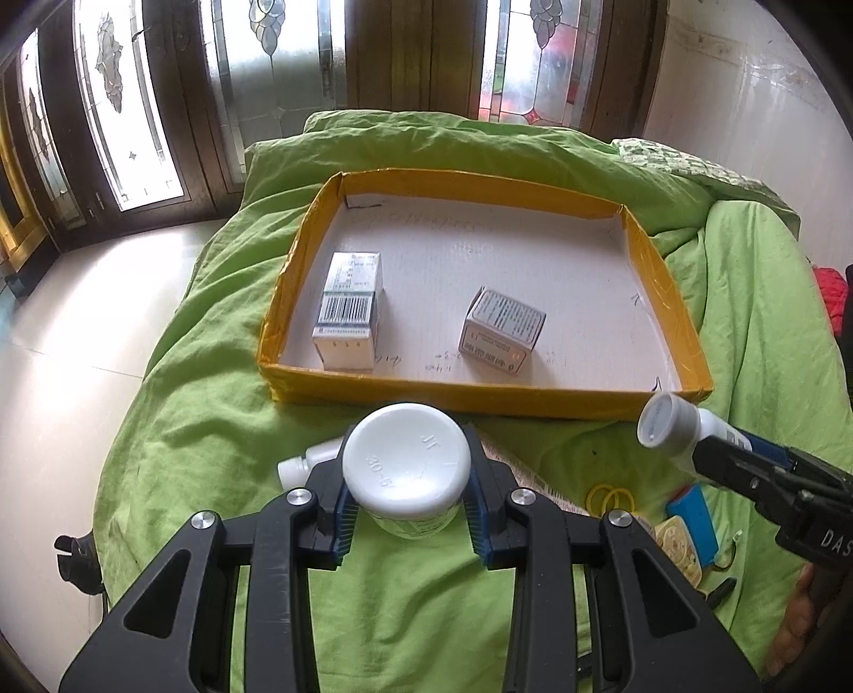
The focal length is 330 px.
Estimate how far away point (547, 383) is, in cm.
20.8
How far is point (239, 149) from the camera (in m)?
0.939
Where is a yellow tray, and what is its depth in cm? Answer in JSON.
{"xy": [667, 277], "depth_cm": 22.3}
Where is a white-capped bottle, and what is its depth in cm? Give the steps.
Pixel: (407, 468)
Opposite edges: (341, 462), (471, 462)
Apparent span = 471 - 341 = 130 px
True span: about 3.3 cm
Distance = focal length * true span / apparent span = 330 * 3.3 / 130 = 8.4 cm
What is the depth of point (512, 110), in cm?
80.2
